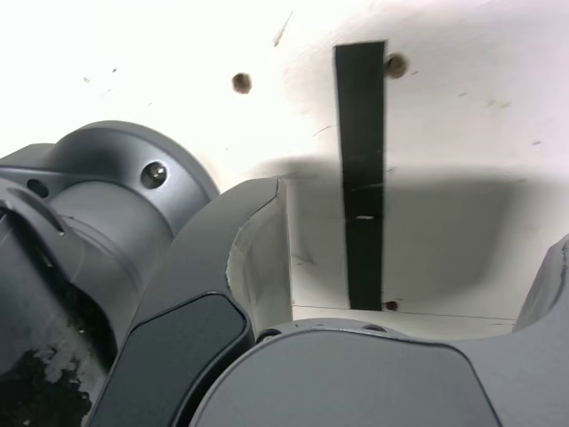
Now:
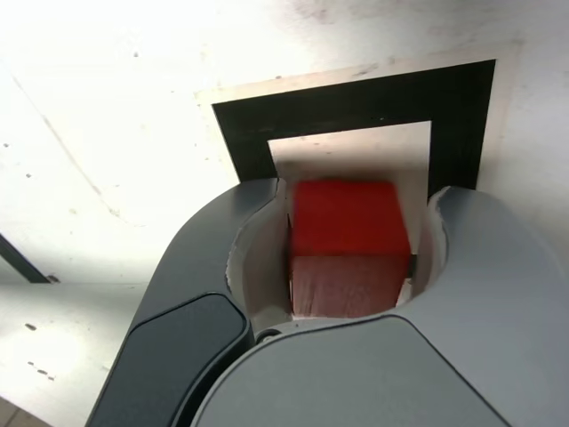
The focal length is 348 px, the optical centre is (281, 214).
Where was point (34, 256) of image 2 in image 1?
[398, 277]
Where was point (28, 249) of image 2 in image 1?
[400, 268]
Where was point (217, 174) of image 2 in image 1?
out of view
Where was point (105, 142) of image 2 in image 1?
out of view
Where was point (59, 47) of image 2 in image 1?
out of view
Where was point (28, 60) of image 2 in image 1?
out of view
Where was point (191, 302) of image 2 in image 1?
on the gripper
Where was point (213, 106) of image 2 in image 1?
out of view
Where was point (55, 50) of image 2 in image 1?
out of view
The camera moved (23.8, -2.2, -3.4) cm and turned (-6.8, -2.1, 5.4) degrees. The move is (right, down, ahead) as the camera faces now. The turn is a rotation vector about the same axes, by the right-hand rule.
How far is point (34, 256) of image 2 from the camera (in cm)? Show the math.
Same point in image 1: (398, 277)
Lens distortion: small
Without the rotation = (398, 277) rotated by (6.8, 2.1, -5.4) degrees = (414, 224)
Shift in x = 414 - 34 = 380 px
Pixels from centre = 414 - 281 = 133 px
Depth = (focal length * move right - pixels from centre * move ahead) / shift = (348 * 23.8 - 133 * (-3.4)) / 380 = (8282.4 - (-452.2)) / 380 = 8734.6 / 380 = 23.0 cm
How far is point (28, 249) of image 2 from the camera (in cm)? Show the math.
Same point in image 1: (400, 268)
Lens distortion: small
Without the rotation = (400, 268) rotated by (6.8, 2.1, -5.4) degrees = (416, 215)
Shift in x = 416 - 28 = 388 px
Pixels from centre = 416 - 281 = 135 px
Depth = (focal length * move right - pixels from centre * move ahead) / shift = (348 * 23.8 - 135 * (-3.4)) / 388 = (8282.4 - (-459)) / 388 = 8741.4 / 388 = 22.5 cm
